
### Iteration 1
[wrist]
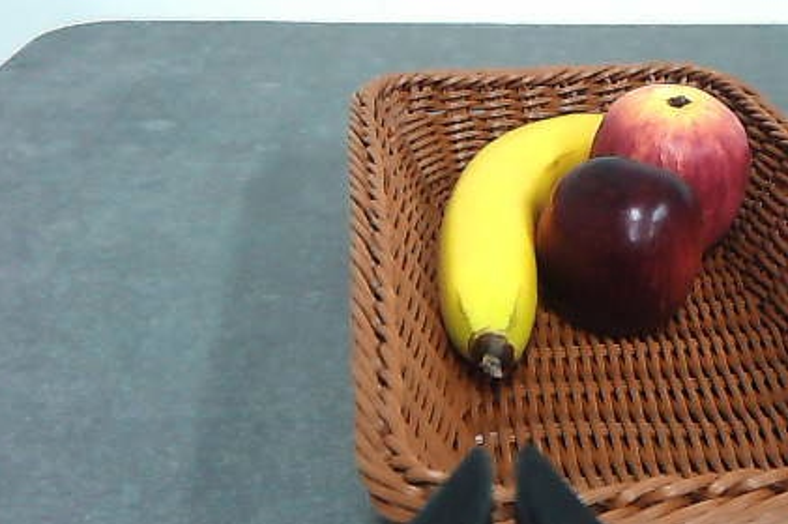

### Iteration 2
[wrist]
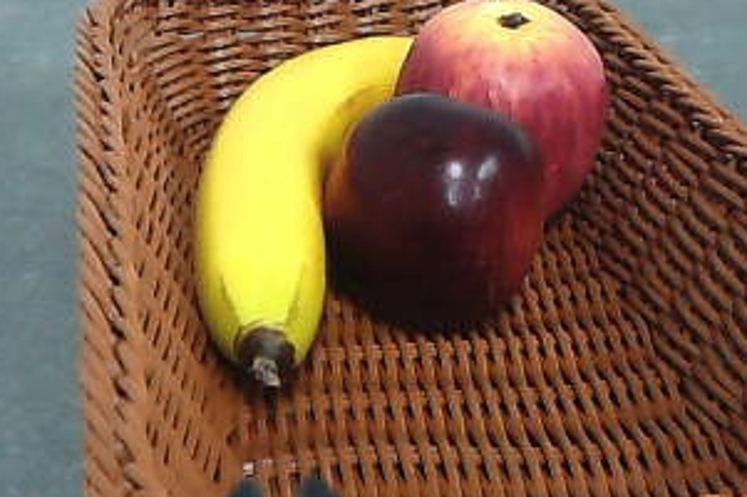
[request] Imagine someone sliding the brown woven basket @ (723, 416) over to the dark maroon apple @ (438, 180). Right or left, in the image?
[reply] Left.
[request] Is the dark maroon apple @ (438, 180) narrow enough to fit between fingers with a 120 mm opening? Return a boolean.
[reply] True
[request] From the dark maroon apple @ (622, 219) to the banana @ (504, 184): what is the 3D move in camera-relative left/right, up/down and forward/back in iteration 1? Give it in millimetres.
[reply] Left by 42 mm, then up by 17 mm, then forward by 46 mm.
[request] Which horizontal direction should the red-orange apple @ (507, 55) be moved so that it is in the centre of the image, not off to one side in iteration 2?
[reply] Left.
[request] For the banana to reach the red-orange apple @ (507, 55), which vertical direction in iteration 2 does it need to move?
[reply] Up.
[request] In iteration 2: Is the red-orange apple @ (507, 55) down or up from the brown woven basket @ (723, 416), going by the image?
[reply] Up.
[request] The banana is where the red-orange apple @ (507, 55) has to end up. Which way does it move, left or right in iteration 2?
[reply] Left.
